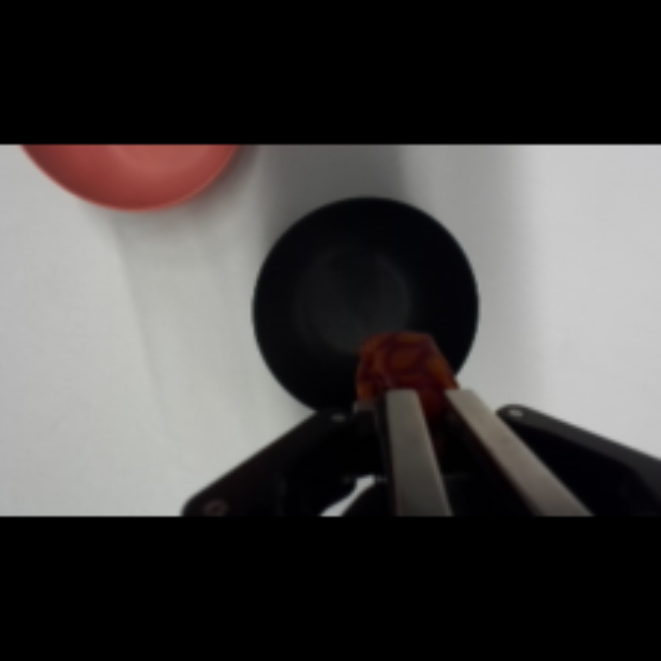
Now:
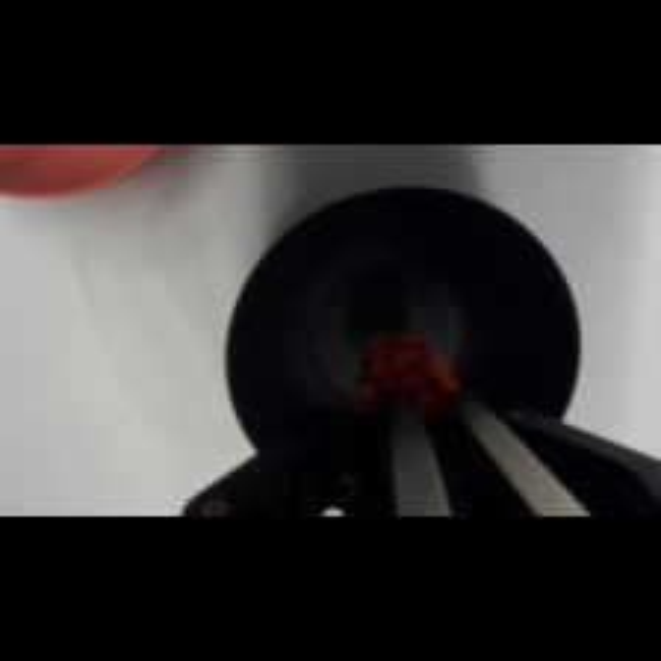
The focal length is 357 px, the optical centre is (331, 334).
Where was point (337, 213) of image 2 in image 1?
[320, 217]
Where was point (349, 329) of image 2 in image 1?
[332, 300]
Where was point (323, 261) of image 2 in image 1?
[312, 252]
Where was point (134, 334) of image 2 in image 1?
[179, 311]
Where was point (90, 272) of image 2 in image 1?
[150, 268]
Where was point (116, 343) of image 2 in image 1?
[166, 318]
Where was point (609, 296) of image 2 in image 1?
[508, 272]
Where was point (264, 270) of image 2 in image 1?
[275, 251]
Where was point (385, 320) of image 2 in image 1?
[356, 293]
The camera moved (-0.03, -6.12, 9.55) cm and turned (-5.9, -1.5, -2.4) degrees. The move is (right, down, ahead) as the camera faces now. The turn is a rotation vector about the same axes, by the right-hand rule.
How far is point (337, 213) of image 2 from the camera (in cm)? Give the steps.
Match in image 1: (320, 217)
Lens distortion: small
Corrected for the turn = (320, 217) rotated by (5.9, 1.5, 2.4) degrees = (335, 175)
Shift in y = 175 - 213 = -38 px
Pixels from centre = 175 - 334 = -159 px
Depth = (focal length * move down - pixels from centre * move ahead) / shift = (357 * (-6.12) - (-159) * 9.55) / (-38) = (-2184.84 - (-1518.45)) / (-38) = -666.39 / (-38) = 17.5 cm
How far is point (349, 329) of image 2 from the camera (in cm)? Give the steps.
Match in image 1: (332, 300)
Lens distortion: small
Corrected for the turn = (332, 300) rotated by (5.9, 1.5, 2.4) degrees = (344, 263)
Shift in y = 263 - 329 = -66 px
Pixels from centre = 263 - 334 = -71 px
Depth = (focal length * move down - pixels from centre * move ahead) / shift = (357 * (-6.12) - (-71) * 9.55) / (-66) = (-2184.84 - (-678.05)) / (-66) = -1506.79 / (-66) = 22.8 cm
